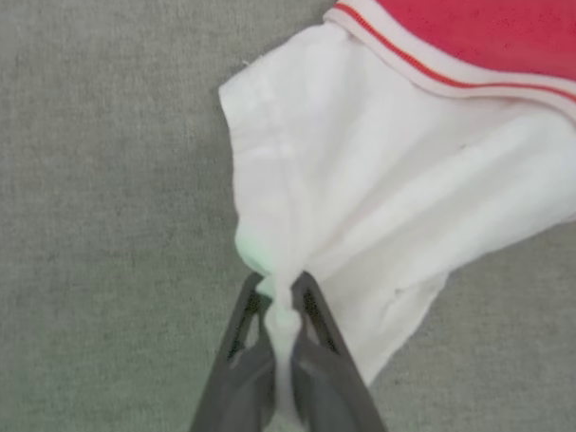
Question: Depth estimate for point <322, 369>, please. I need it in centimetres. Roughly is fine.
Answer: Maybe 8 cm.

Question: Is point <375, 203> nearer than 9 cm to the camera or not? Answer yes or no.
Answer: no

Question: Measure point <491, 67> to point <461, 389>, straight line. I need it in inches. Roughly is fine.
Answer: Roughly 4 in in a straight line.

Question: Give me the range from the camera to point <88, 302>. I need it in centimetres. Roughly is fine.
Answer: I'd say 15 cm.

